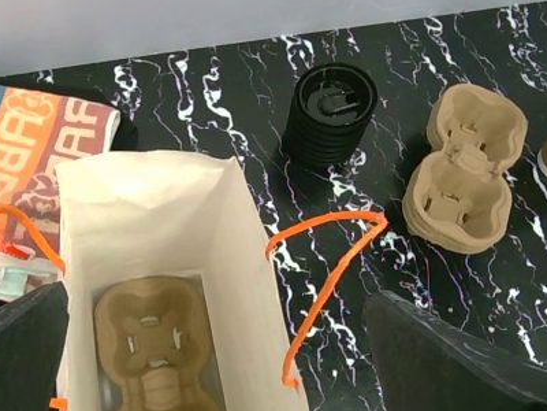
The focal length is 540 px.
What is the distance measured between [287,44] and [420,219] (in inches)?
12.44

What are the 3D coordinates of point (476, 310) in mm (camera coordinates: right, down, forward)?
(227, 118, 614)

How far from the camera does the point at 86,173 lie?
0.315 meters

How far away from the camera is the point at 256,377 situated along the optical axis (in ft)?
1.184

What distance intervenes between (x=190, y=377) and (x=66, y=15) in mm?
420

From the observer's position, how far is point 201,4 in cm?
64.9

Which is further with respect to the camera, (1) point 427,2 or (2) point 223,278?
(1) point 427,2

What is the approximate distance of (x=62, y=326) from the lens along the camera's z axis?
0.455ft

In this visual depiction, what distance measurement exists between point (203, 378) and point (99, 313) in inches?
4.58

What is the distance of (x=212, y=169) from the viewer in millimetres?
345

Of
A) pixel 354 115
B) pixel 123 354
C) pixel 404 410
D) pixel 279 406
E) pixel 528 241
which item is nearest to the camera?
pixel 404 410

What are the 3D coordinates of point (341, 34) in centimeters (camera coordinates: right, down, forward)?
(9.3, -23.8, 76.8)

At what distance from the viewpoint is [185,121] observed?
2.158 ft

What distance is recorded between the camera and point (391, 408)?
0.429 ft

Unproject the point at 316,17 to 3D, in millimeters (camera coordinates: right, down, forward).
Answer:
(56, -252, 737)

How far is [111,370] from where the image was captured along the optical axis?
0.474 metres

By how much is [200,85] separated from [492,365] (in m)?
0.635

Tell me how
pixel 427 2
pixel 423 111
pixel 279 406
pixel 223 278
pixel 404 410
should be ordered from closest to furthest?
pixel 404 410
pixel 279 406
pixel 223 278
pixel 423 111
pixel 427 2

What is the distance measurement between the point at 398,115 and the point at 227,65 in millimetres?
234

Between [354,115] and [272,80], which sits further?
[272,80]

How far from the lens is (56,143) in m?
0.572

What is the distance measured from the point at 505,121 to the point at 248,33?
0.342m

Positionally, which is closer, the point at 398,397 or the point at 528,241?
the point at 398,397
